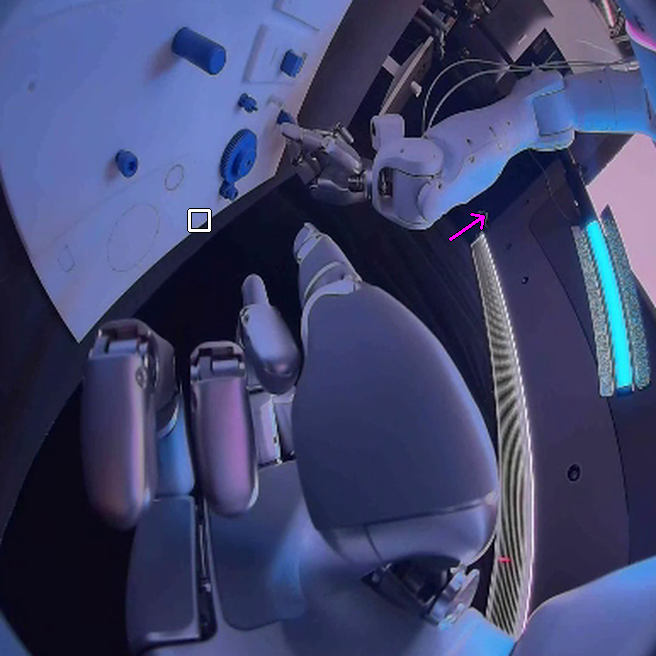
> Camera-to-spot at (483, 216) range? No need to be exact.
approximately 233 centimetres
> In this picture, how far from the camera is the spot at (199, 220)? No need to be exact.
approximately 27 centimetres
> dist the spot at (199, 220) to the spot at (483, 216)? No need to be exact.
approximately 311 centimetres
